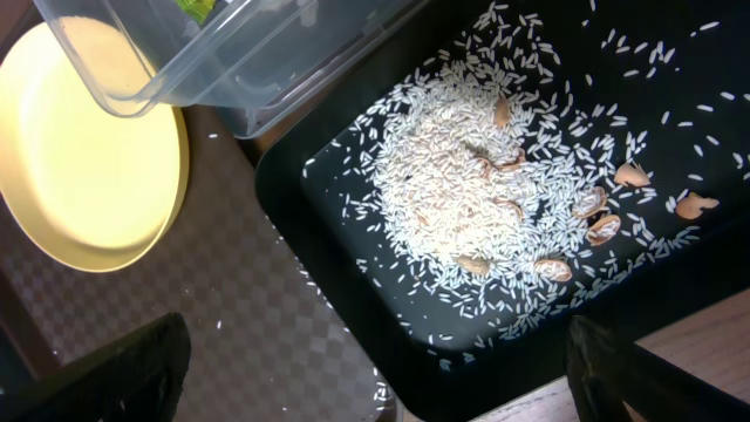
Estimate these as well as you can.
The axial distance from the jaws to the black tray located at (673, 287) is 8.3 centimeters.
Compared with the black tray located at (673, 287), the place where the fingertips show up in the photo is lower.
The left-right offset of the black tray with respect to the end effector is 14.9 centimeters to the right.
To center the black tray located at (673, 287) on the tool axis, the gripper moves 14.9 centimeters to the right and 4.2 centimeters down.
